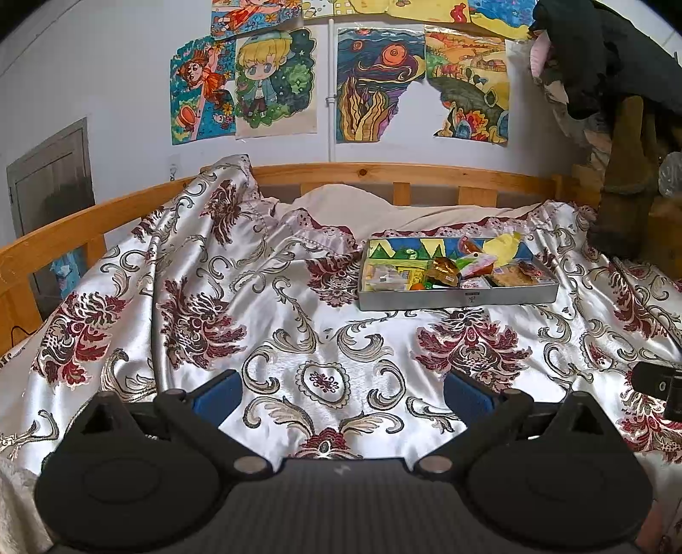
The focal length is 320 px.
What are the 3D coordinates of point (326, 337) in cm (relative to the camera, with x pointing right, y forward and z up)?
(-2.3, 43.1, -5.7)

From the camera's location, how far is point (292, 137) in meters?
0.851

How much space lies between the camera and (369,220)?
782mm

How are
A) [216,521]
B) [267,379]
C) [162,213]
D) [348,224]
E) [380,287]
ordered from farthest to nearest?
[348,224]
[162,213]
[380,287]
[267,379]
[216,521]

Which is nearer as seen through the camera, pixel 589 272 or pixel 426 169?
pixel 589 272

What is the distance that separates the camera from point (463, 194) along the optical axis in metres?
0.820

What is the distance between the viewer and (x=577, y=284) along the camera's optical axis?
49.7 cm

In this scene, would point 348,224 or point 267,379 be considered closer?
point 267,379

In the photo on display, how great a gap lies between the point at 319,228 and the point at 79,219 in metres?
0.524

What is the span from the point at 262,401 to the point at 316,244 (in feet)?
1.450

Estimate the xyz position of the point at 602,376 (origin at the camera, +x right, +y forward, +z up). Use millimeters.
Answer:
(313, 278, -98)

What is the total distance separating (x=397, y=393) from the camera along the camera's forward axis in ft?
1.110

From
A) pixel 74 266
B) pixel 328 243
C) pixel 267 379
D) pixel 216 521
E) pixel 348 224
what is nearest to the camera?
pixel 216 521

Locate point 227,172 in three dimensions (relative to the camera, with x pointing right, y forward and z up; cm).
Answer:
(-27.3, 66.6, 28.9)

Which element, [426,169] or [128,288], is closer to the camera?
[128,288]

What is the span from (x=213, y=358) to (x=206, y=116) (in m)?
0.853

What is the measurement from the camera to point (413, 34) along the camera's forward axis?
2.214ft

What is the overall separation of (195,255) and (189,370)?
202 millimetres

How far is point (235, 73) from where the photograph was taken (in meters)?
0.763

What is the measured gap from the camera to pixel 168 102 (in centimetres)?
80.7

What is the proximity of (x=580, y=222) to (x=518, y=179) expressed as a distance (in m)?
0.271

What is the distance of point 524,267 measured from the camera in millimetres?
521

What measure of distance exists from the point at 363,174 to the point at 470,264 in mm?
441
